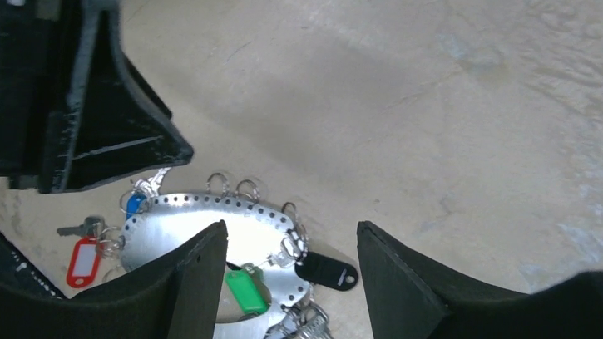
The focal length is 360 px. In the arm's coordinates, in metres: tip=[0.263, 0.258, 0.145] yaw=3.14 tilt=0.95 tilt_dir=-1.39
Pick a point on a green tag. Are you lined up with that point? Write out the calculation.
Green tag: pixel (239, 282)
Where the gripper would land if lowered straight down: (337, 211)
Error right in the picture ≈ -0.072 m
Error up in the picture ≈ -0.052 m
Picture right, in the arm's axes = (cos(yaw), sin(yaw)) = (cos(3.14), sin(3.14)) = (-1.000, 0.002)
Picture up, in the arm's axes = (-sin(yaw), cos(yaw)) = (-0.002, -1.000)
Move = error right × picture right + error up × picture up = -0.072 × (-1.000, 0.002) + (-0.052) × (-0.002, -1.000) = (0.072, 0.052) m
New position = tip + move = (0.263, 0.258) + (0.072, 0.052) = (0.335, 0.310) m
Length of the move = √(0.072² + 0.052²) = 0.089 m
Lined up (within 0.02 m)? 0.089 ≥ 0.02, so no
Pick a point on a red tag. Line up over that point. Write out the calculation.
Red tag: pixel (86, 258)
Where the gripper would land if lowered straight down: (337, 211)
Error right in the picture ≈ -0.220 m
Error up in the picture ≈ -0.042 m
Picture right, in the arm's axes = (cos(yaw), sin(yaw)) = (cos(3.14), sin(3.14)) = (-1.000, 0.002)
Picture up, in the arm's axes = (-sin(yaw), cos(yaw)) = (-0.002, -1.000)
Move = error right × picture right + error up × picture up = -0.220 × (-1.000, 0.002) + (-0.042) × (-0.002, -1.000) = (0.220, 0.042) m
New position = tip + move = (0.263, 0.258) + (0.220, 0.042) = (0.483, 0.300) m
Length of the move = √(0.220² + 0.042²) = 0.224 m
Lined up before moving (within 0.02 m)? 0.224 ≥ 0.02, so no
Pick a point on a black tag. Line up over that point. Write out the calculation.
Black tag: pixel (328, 272)
Where the gripper would land if lowered straight down: (337, 211)
Error right in the picture ≈ -0.007 m
Error up in the picture ≈ -0.045 m
Picture right, in the arm's axes = (cos(yaw), sin(yaw)) = (cos(3.14), sin(3.14)) = (-1.000, 0.002)
Picture up, in the arm's axes = (-sin(yaw), cos(yaw)) = (-0.002, -1.000)
Move = error right × picture right + error up × picture up = -0.007 × (-1.000, 0.002) + (-0.045) × (-0.002, -1.000) = (0.007, 0.045) m
New position = tip + move = (0.263, 0.258) + (0.007, 0.045) = (0.270, 0.303) m
Length of the move = √(0.007² + 0.045²) = 0.046 m
Lined up before moving (within 0.02 m)? 0.046 ≥ 0.02, so no
